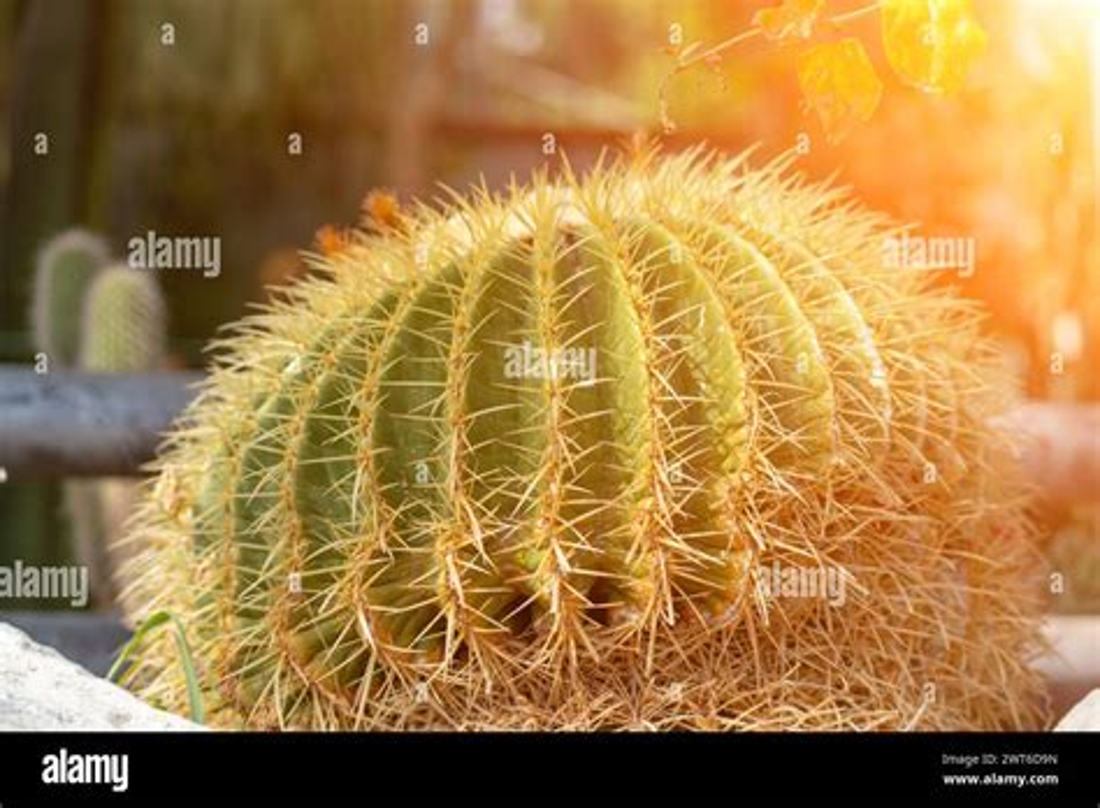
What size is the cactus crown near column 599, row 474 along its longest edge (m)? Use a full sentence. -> The maximum extent of the cactus crown near column 599, row 474 is roughly 0.40 m.
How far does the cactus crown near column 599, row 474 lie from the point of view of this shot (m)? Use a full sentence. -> From the lens, the cactus crown near column 599, row 474 is about 1.28 m away.
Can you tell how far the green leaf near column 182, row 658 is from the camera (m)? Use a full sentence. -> The estimated depth of the green leaf near column 182, row 658 from the camera is 1.32 m.
